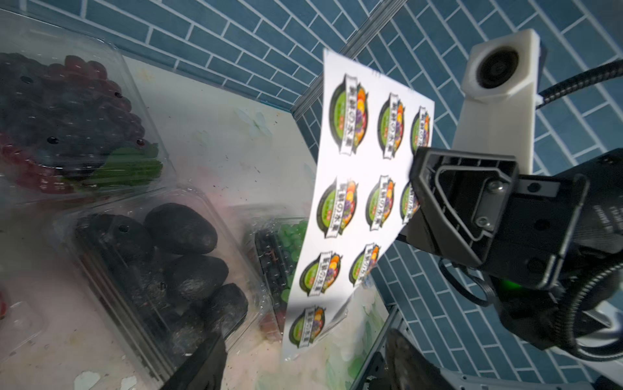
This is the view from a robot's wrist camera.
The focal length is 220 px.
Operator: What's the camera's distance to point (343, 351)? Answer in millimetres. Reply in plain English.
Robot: Its depth is about 456 mm.
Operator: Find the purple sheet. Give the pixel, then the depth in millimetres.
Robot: The camera can't see the purple sheet from here.
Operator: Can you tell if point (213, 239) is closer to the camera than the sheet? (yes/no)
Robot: No
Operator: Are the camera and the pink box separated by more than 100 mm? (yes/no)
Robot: I don't see any pink box in this image.
